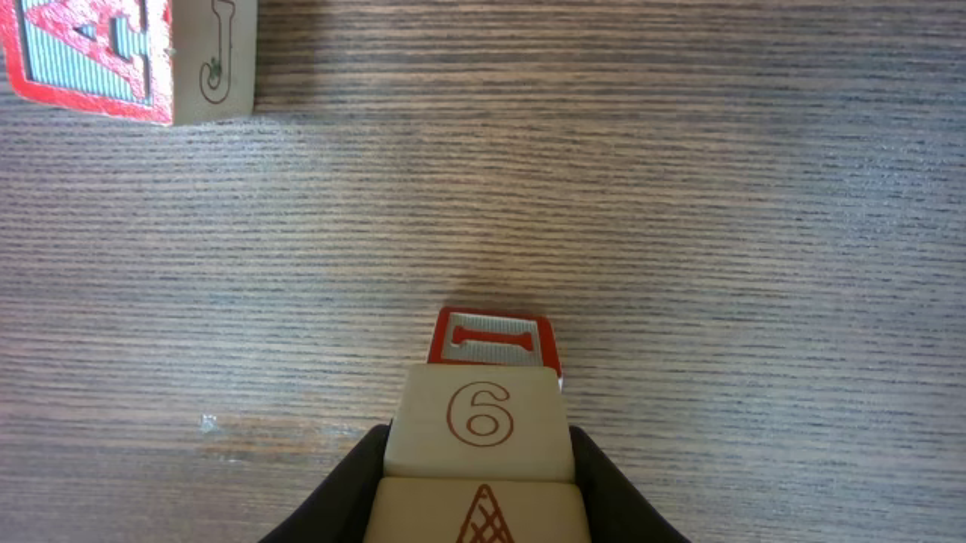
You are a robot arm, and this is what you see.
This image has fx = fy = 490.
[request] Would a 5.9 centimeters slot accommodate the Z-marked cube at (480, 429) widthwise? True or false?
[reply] True
